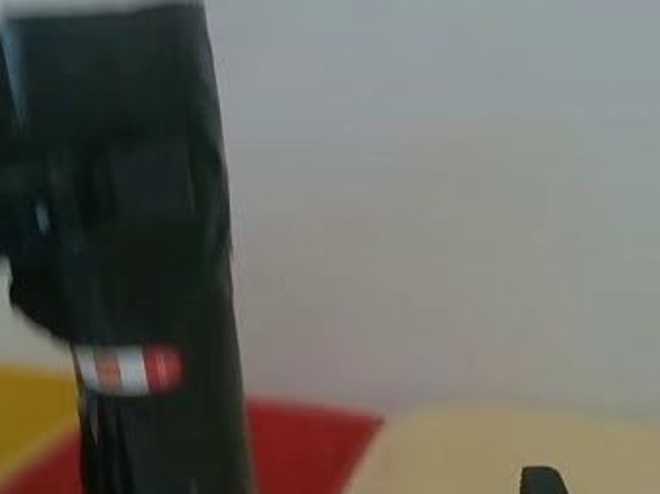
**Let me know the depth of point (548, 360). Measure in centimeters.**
50.4

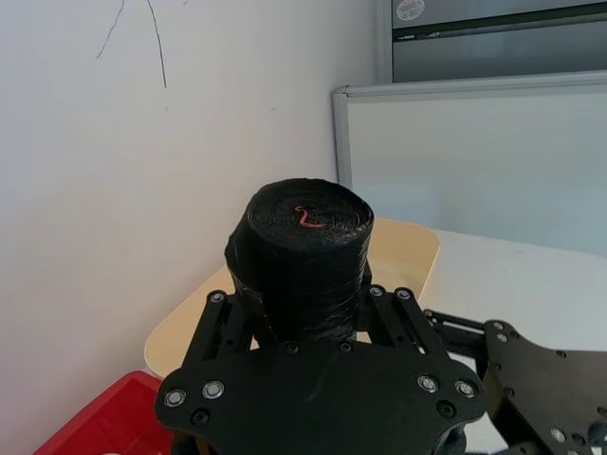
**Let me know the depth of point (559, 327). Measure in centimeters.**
56.7

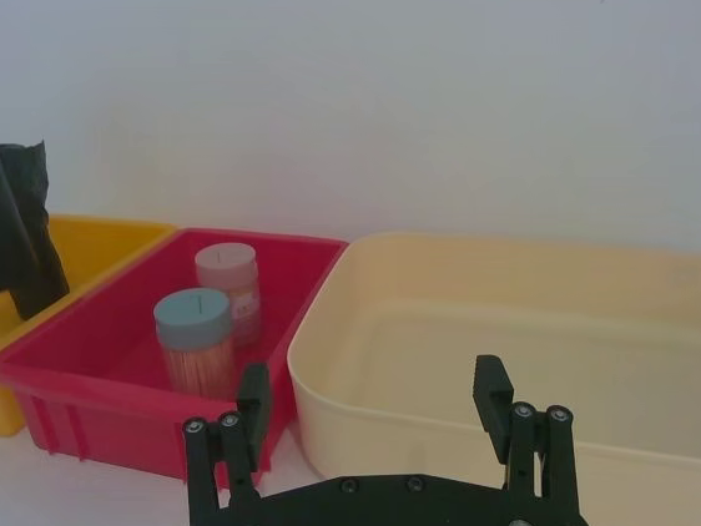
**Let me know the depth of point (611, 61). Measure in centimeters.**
39.9

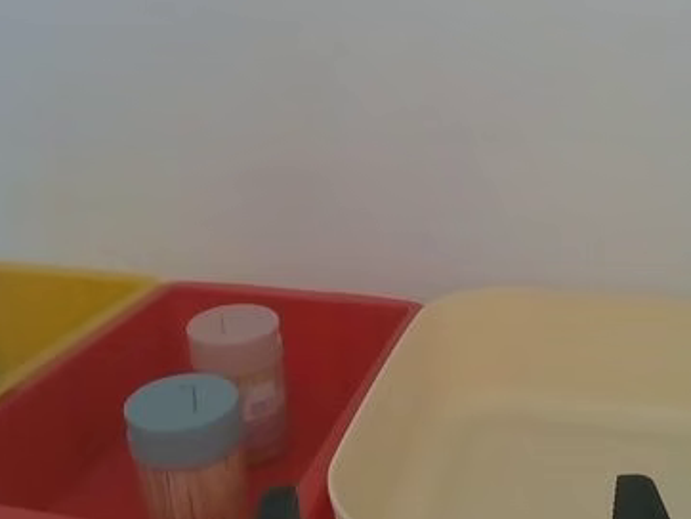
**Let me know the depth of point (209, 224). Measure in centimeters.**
60.1

